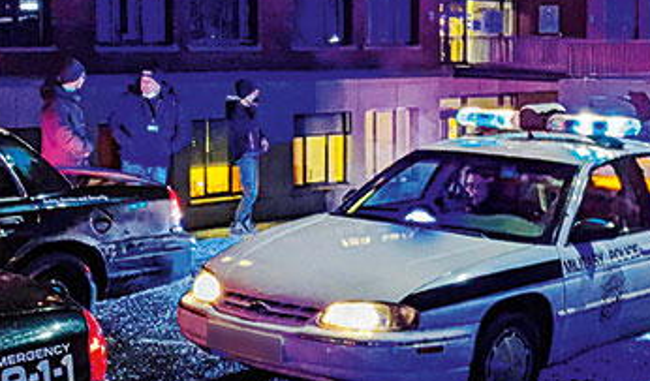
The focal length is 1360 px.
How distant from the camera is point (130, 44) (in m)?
21.1

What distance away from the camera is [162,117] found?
17255 mm

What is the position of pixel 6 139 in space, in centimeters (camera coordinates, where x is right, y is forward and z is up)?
(-218, 931, 35)

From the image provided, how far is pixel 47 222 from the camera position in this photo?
366 inches

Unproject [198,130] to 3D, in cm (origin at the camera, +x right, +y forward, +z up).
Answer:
(-198, 2124, 94)

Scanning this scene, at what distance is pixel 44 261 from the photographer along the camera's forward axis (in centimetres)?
938

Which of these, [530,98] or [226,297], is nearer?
[226,297]

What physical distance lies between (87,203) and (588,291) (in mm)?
3589

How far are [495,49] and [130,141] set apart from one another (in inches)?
682

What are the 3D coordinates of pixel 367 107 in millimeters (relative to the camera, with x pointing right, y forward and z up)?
(749, 24249, 1469)

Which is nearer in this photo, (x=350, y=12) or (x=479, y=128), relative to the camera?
(x=479, y=128)

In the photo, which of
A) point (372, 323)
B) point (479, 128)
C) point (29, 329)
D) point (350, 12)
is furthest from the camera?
point (350, 12)

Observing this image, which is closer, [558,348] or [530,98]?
[558,348]

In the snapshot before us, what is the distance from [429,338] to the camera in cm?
729

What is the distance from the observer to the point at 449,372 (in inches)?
292

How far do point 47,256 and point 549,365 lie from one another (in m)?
3.55

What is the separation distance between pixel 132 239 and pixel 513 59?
24962mm

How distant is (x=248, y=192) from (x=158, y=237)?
707 cm

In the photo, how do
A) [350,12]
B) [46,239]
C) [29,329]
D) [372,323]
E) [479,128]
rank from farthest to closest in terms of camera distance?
[350,12] > [479,128] > [46,239] > [372,323] > [29,329]

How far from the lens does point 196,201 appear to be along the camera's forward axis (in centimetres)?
2055

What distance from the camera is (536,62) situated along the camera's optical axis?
3381cm

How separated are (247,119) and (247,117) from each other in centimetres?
2

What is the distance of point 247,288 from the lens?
25.5 ft
